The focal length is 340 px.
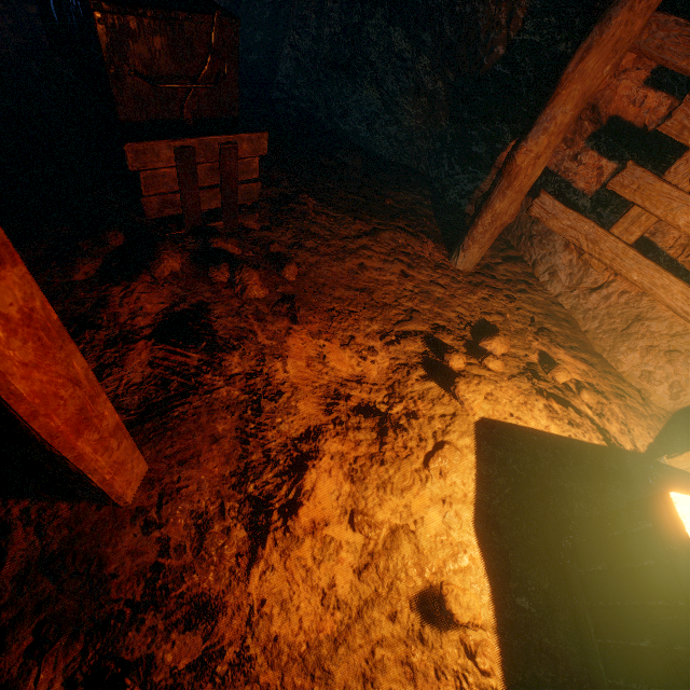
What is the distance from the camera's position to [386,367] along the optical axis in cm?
303

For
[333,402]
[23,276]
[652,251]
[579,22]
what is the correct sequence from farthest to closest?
[652,251] → [579,22] → [333,402] → [23,276]

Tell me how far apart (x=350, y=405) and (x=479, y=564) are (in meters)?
1.29

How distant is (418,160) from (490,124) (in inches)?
51.5

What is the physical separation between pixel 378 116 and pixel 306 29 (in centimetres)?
150

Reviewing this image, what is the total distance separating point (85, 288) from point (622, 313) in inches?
197

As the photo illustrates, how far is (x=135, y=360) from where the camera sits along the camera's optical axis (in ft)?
7.94

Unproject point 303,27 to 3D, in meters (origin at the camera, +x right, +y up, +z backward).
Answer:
(-0.58, 4.44, -4.82)

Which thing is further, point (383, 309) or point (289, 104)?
point (289, 104)

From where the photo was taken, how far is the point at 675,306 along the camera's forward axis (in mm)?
3123

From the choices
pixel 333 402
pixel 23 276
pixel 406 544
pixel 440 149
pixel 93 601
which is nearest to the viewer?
pixel 23 276

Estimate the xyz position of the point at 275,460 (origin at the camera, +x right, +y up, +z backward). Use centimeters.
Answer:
(-46, -77, -229)

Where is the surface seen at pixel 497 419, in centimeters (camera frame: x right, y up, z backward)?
(121, -60, -275)

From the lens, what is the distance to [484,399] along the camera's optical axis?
2830 millimetres

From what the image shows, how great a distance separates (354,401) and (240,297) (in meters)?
1.30

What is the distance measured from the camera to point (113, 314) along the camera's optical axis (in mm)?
2521

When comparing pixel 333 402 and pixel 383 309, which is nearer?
pixel 333 402

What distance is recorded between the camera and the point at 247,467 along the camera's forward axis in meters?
2.20

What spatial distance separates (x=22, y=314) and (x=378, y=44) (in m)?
5.58

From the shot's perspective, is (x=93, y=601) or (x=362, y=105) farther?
(x=362, y=105)

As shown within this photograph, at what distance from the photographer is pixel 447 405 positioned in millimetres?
2723

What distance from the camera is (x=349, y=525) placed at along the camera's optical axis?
2.14 metres

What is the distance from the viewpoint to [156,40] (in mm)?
2393
